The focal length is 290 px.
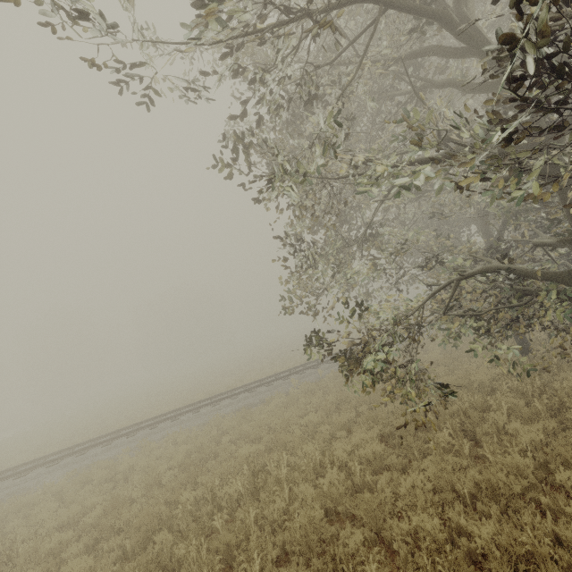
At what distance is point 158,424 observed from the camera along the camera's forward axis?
1519 centimetres

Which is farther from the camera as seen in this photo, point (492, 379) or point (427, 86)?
point (492, 379)

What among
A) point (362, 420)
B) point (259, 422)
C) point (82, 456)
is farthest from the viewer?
point (82, 456)

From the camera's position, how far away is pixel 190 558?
539 cm

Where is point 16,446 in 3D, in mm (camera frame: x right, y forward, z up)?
(-20655, 21922, -12297)

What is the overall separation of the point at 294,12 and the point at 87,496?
1409 cm

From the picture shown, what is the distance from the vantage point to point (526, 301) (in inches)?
251

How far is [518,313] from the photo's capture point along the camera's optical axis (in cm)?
676

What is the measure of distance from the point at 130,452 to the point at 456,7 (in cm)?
1835

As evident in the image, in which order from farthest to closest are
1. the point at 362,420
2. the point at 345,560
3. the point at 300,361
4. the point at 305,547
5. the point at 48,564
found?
the point at 300,361 > the point at 362,420 > the point at 48,564 > the point at 305,547 > the point at 345,560

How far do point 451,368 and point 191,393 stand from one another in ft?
64.2

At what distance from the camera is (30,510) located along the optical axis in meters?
9.97

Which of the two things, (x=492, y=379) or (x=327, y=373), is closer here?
(x=492, y=379)

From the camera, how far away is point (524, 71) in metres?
2.98

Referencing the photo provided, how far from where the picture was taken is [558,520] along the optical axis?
4.42 meters

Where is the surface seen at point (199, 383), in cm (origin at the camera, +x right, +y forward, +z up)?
(-842, 2792, -955)

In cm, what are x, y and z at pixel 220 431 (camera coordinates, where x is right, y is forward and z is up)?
(-292, 1273, -647)

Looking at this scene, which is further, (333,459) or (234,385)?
(234,385)

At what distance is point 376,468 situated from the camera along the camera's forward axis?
688 centimetres

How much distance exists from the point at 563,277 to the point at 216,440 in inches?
480

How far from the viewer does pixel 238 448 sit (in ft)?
34.2
